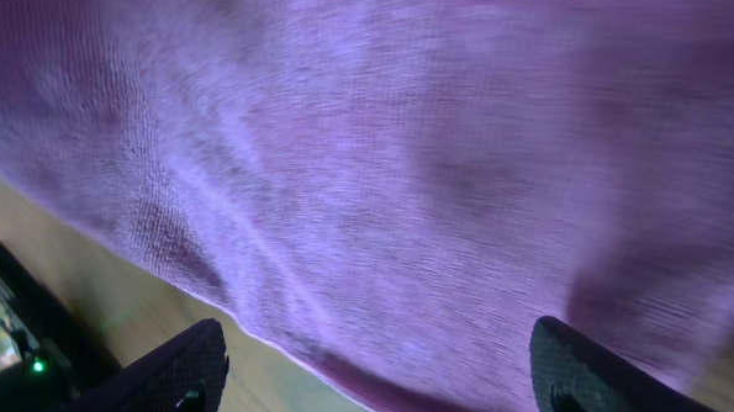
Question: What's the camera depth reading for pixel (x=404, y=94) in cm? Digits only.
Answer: 11.2

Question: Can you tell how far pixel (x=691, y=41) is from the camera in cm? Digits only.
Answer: 7.6

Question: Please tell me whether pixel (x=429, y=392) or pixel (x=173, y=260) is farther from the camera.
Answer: pixel (x=173, y=260)

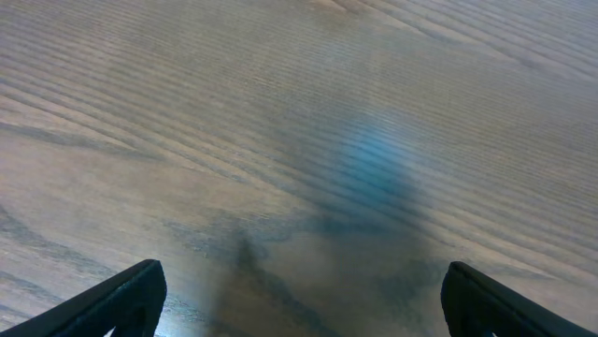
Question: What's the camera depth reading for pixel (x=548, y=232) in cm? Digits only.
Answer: 19.7

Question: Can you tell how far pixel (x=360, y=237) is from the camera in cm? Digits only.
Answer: 18.0

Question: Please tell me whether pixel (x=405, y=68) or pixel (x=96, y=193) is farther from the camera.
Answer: pixel (x=405, y=68)

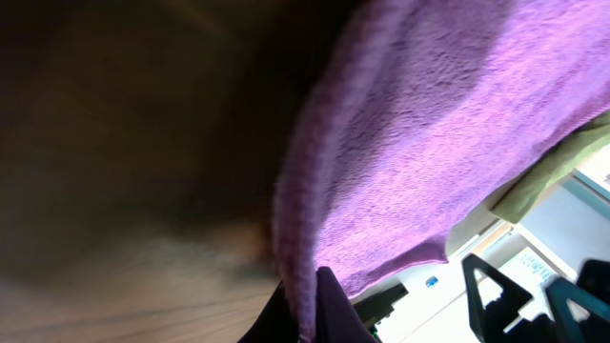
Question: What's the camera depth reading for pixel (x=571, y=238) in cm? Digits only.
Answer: 224.9

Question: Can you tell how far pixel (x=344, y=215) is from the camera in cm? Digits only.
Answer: 11.2

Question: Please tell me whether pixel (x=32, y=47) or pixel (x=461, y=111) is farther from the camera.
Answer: pixel (x=461, y=111)

